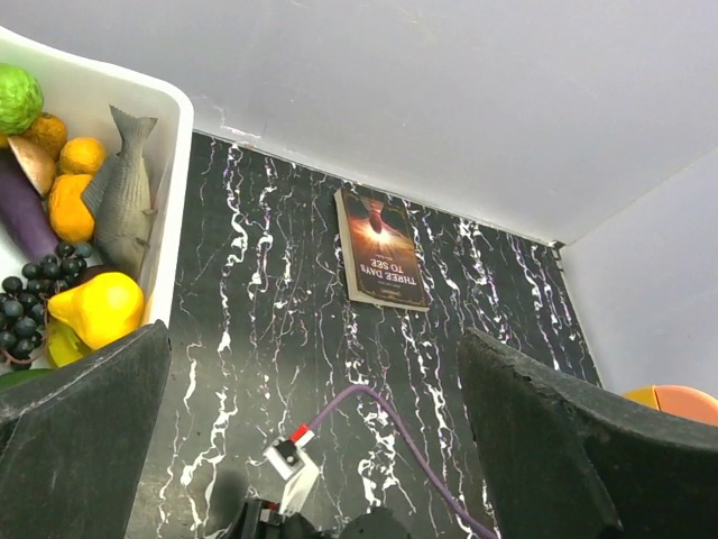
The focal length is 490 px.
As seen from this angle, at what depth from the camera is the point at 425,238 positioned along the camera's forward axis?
2.962 feet

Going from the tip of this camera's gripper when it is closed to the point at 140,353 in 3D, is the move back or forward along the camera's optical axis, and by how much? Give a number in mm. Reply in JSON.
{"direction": "back", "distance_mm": 27}

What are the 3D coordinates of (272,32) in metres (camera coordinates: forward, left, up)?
(0.672, 0.123, 0.333)

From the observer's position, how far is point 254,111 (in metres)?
0.776

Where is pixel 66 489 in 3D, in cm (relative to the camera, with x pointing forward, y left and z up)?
(8.5, 5.5, -4.1)

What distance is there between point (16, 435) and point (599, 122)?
0.959 meters

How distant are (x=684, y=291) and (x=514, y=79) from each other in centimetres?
48.7

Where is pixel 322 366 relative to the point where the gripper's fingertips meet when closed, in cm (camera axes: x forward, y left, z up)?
(49.5, 3.5, -10.9)

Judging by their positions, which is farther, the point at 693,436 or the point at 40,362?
the point at 40,362

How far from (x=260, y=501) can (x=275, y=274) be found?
1.135ft

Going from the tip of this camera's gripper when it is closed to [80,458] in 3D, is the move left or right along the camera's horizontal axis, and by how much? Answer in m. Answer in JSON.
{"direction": "left", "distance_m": 0.040}

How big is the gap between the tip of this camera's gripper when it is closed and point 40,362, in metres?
0.428

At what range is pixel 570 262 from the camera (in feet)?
3.702

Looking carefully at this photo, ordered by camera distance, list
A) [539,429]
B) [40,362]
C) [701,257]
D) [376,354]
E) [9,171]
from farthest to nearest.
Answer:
[701,257] > [376,354] > [9,171] > [40,362] > [539,429]

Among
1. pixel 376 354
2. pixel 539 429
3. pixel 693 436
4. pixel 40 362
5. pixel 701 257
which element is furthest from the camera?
pixel 701 257

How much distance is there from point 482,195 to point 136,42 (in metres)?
0.673

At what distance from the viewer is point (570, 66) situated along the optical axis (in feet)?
2.530

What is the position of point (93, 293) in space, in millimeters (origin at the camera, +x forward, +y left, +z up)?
(423, 243, -22)

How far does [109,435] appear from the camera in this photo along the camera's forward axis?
0.104 m

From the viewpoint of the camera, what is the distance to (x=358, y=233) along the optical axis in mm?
801

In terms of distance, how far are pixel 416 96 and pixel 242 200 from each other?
32.3 centimetres

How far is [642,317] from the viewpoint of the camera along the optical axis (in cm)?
95.3

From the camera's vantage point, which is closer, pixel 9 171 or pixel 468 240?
pixel 9 171

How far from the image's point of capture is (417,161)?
2.942 ft

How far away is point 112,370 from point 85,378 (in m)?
0.011

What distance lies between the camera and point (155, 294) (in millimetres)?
422

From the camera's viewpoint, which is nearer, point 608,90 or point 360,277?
point 360,277
